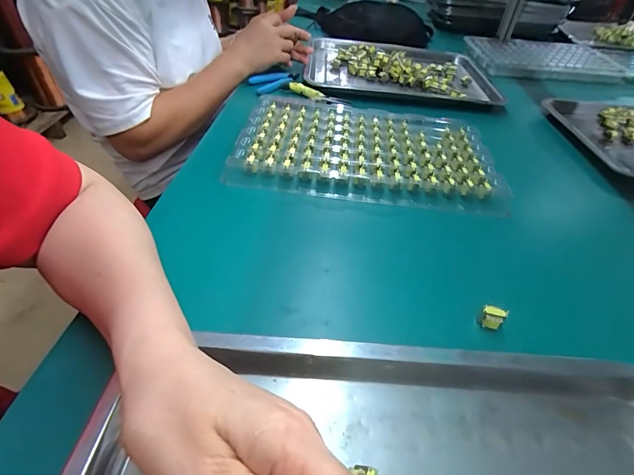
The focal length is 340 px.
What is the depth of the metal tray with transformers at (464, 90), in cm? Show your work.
Edges: (303, 73), (500, 93)
Real size parallel to the image plane ~ 41.9 cm
Apparent size = sqrt((500 - 303)**2 + (93 - 73)**2) = 198 px
Depth = focal length * real size / apparent size = 340 * 41.9 / 198 = 71.9 cm
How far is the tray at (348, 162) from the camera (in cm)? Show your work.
Edges: (228, 155), (509, 193)
Real size parallel to the image plane ~ 39.7 cm
Apparent size = sqrt((509 - 228)**2 + (193 - 155)**2) = 284 px
Depth = focal length * real size / apparent size = 340 * 39.7 / 284 = 47.5 cm
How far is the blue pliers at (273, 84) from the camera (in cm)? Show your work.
Edges: (256, 86), (298, 75)
Real size parallel to the image plane ~ 8.0 cm
Apparent size = sqrt((298 - 256)**2 + (86 - 75)**2) = 43 px
Depth = focal length * real size / apparent size = 340 * 8.0 / 43 = 63.3 cm
